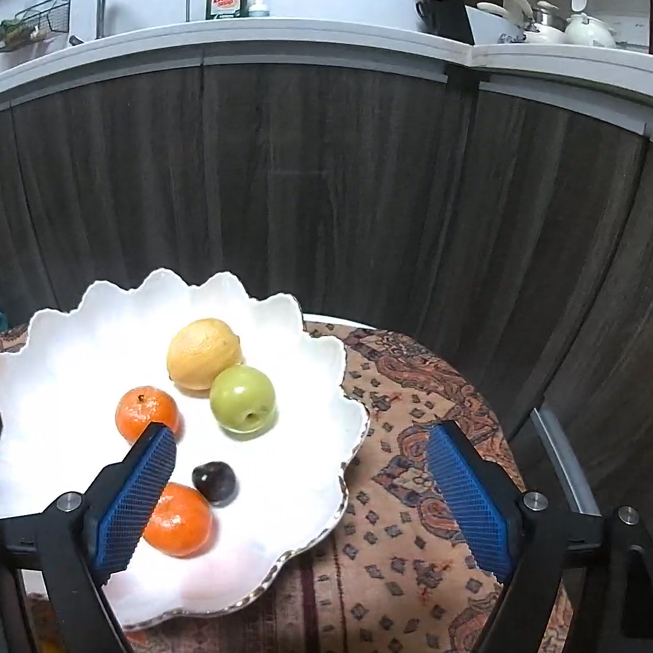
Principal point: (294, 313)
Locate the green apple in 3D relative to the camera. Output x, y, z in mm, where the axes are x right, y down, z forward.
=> (-41, 47, 244)
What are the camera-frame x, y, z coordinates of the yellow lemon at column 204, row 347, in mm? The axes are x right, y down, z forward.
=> (-71, 17, 265)
